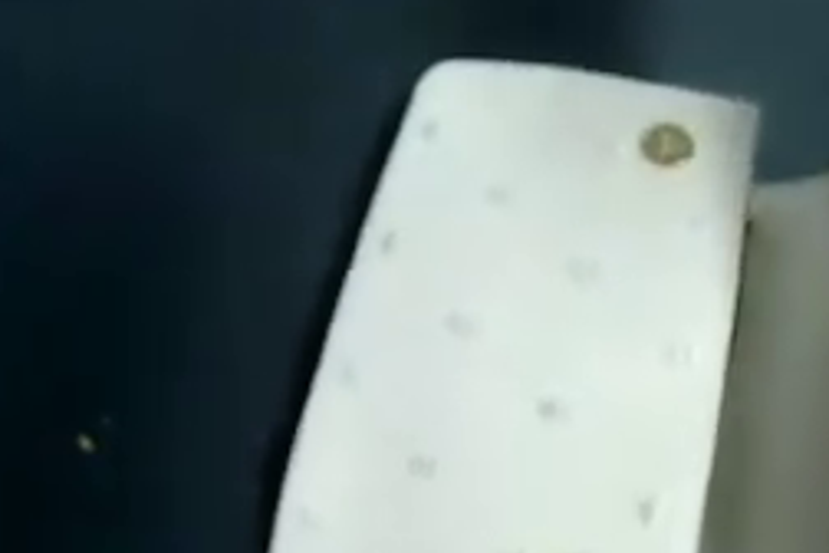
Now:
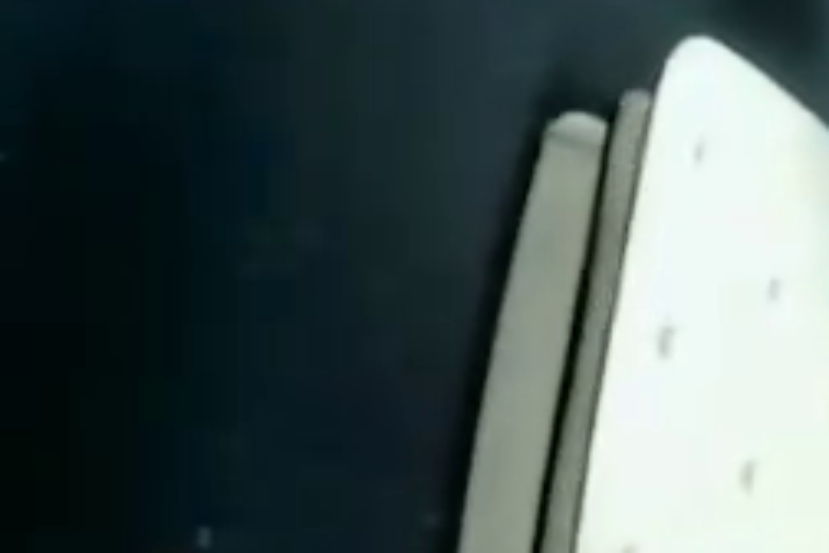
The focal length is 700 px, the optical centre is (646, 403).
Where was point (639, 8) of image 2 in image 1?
[450, 48]
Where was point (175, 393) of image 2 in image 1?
[89, 320]
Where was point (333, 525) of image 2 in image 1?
[182, 413]
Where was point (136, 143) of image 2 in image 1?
[74, 166]
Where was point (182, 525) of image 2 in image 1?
[85, 404]
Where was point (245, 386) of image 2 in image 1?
[132, 318]
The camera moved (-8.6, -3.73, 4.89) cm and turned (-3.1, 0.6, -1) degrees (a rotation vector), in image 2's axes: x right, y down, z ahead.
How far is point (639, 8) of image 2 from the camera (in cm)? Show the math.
Same point in image 1: (450, 48)
Lens distortion: too large to triangulate
Estimated depth: about 21.7 cm
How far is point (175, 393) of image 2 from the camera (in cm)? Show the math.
Same point in image 1: (89, 320)
Lens distortion: too large to triangulate
Estimated depth: about 12.0 cm
